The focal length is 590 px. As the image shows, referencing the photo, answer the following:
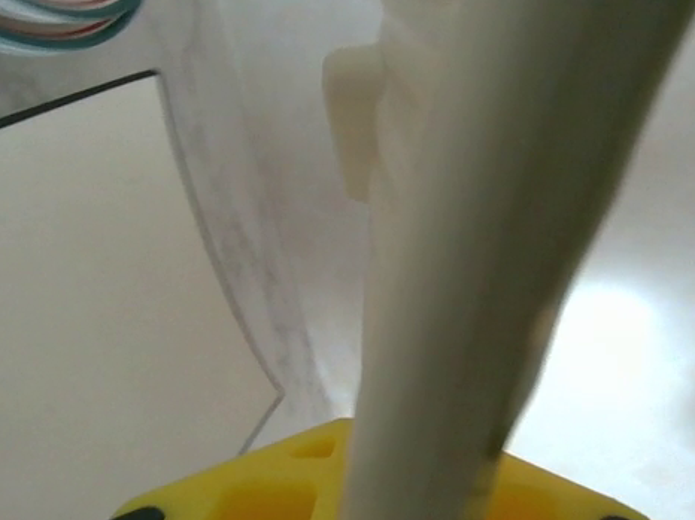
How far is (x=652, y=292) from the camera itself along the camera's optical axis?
1.295 feet

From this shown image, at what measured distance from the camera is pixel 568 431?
0.458 m

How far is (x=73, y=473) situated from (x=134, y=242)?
0.371ft

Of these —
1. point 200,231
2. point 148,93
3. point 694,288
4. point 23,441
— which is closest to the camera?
point 23,441

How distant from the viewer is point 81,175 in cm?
27.5

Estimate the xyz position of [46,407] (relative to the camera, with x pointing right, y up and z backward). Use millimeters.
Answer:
(-124, -61, -245)

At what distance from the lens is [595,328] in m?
0.417

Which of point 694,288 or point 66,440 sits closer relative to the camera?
point 66,440

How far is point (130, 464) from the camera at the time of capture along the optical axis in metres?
0.285

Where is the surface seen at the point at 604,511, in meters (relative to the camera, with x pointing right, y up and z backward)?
(0.029, -0.028, -0.063)

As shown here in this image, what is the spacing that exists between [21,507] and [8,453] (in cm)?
2.2

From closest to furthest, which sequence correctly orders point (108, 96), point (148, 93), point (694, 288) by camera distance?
point (108, 96)
point (148, 93)
point (694, 288)

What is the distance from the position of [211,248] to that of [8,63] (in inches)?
6.12

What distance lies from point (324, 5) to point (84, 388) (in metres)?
0.276

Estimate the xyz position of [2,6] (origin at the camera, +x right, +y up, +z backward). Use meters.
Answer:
(-0.117, 0.086, -0.204)

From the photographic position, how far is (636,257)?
1.275ft

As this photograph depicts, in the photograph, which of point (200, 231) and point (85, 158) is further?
point (200, 231)

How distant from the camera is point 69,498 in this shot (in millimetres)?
250

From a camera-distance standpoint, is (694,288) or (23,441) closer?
(23,441)

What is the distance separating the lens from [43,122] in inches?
10.17

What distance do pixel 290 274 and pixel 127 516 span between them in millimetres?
408

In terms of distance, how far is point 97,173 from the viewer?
284 millimetres

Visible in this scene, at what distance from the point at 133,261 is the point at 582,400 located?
0.342 meters
